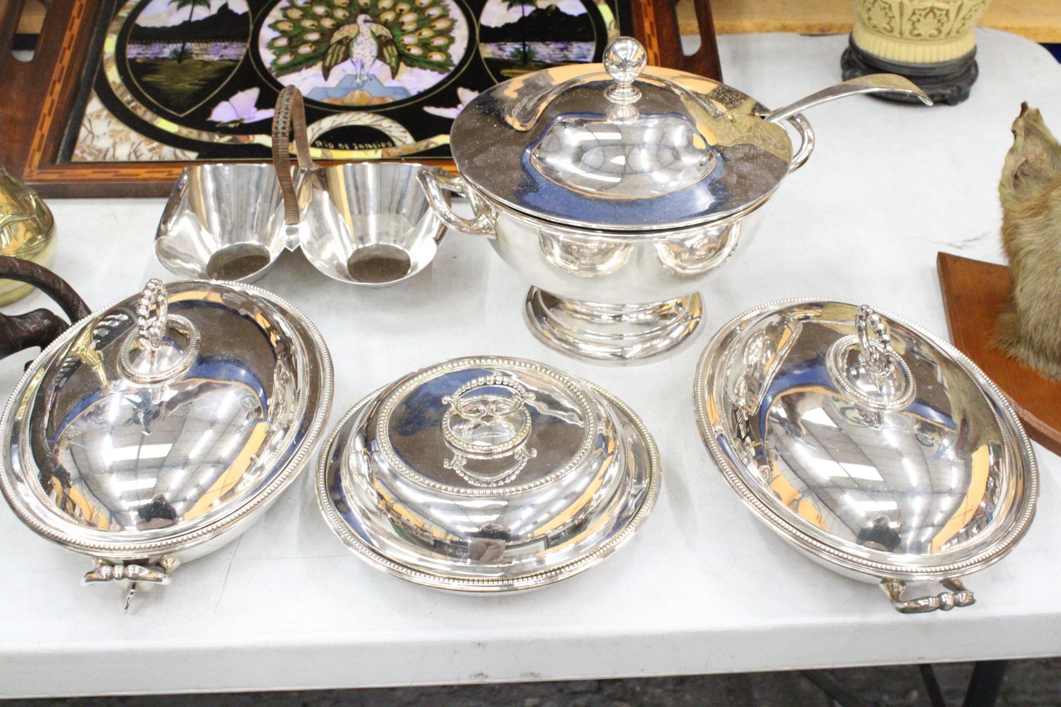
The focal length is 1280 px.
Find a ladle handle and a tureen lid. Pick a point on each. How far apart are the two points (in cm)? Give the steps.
Ladle handle: at (852, 90), depth: about 108.8 cm
Tureen lid: at (620, 145), depth: about 106.0 cm
Offset in the image plane: about 20.6 cm
Depth offset = 108.8 - 106.0 = 2.8 cm
Straight-line distance = sqrt(offset in the image plane^2 + depth offset^2) = sqrt(20.6^2 + 2.8^2) = 20.8 cm
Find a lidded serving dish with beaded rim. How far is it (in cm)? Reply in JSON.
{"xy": [488, 475], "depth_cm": 99.0}
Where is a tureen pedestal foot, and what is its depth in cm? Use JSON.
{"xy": [613, 327], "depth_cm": 121.1}
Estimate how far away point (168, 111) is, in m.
1.490
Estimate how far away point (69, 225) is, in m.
1.383
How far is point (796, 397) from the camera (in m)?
1.045
